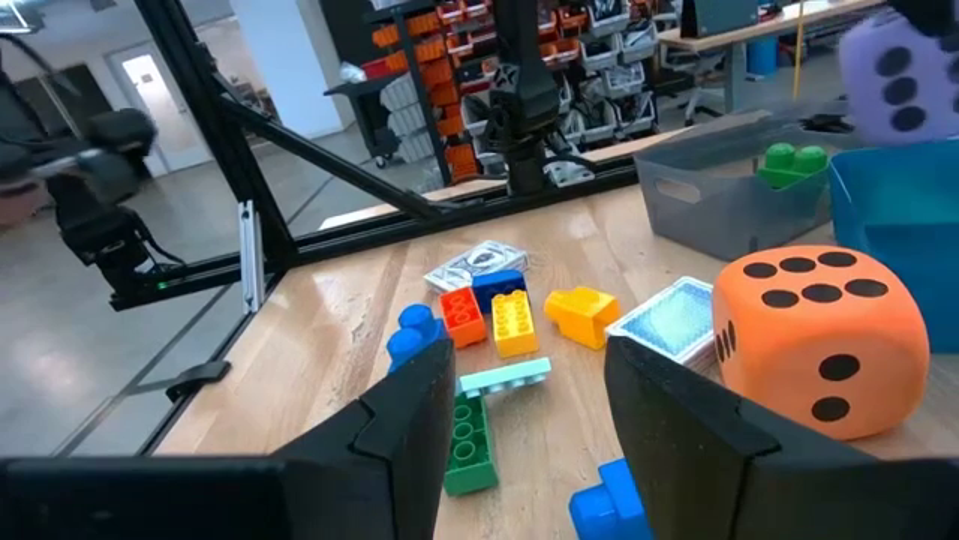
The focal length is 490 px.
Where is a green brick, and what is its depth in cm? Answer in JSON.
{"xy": [471, 477], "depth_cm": 27.6}
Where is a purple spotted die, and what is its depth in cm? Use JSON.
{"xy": [901, 65], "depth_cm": 30.0}
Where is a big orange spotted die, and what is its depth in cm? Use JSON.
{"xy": [817, 320], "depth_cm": 22.7}
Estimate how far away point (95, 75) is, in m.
4.62
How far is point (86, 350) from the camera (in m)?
2.70
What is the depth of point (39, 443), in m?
1.99
